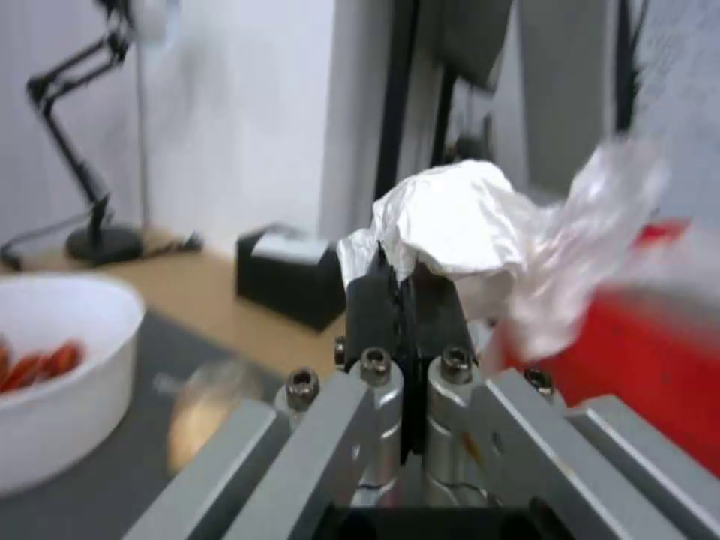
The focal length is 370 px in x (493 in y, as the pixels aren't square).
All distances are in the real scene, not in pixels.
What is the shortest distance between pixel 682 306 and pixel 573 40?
1.370 m

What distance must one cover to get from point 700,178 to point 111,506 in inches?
108.43

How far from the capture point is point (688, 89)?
1.954 meters

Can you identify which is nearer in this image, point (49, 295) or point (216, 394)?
point (216, 394)

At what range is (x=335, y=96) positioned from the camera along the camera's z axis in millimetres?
746

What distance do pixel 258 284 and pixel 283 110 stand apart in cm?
28.0

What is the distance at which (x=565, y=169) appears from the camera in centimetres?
153.4

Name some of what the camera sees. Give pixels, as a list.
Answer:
- tissue [450,226]

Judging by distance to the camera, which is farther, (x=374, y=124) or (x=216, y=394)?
(x=374, y=124)

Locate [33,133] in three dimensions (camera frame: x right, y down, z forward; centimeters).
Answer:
(-91.9, -28.2, 101.7)

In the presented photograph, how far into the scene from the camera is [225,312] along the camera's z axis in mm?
694

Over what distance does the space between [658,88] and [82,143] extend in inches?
104.14

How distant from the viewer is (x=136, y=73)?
895 mm

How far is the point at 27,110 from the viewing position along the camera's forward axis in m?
0.997

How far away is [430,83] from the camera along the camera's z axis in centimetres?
121.2

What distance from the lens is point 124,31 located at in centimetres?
69.7

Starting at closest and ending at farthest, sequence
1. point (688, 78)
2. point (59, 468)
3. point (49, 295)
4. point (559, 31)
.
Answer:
point (59, 468), point (49, 295), point (559, 31), point (688, 78)

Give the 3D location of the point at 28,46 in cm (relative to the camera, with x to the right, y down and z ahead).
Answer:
(-87.7, -43.6, 96.1)
